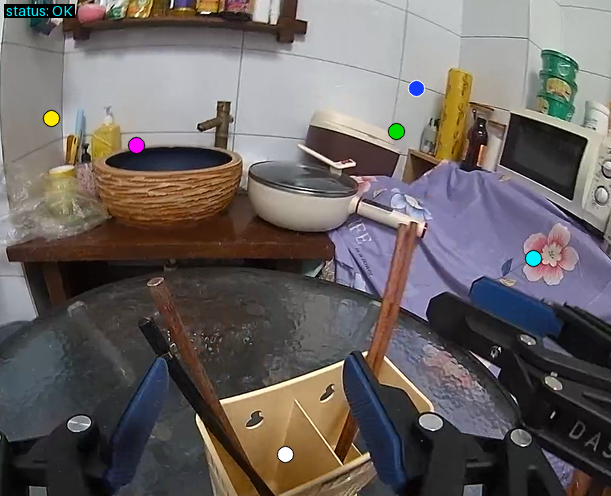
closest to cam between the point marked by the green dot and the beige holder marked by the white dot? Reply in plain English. Between the point marked by the green dot and the beige holder marked by the white dot, the one that comes first in depth is the beige holder marked by the white dot.
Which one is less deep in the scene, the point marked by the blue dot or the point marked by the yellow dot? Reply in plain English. For the point marked by the blue dot versus the point marked by the yellow dot, closer to the camera is the point marked by the yellow dot.
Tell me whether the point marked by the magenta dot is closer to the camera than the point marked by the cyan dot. No.
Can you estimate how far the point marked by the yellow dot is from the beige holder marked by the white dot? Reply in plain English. A string stretched from the beige holder marked by the white dot to the point marked by the yellow dot would measure 42.2 inches.
